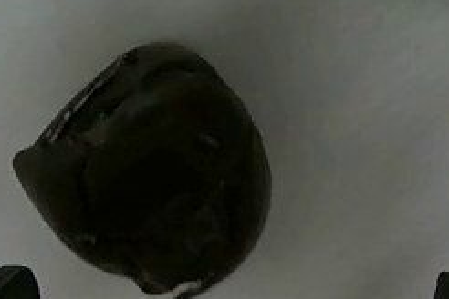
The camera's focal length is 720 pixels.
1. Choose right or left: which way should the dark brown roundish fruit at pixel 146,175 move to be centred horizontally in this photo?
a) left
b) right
b
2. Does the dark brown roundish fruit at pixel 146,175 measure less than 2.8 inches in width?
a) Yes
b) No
a
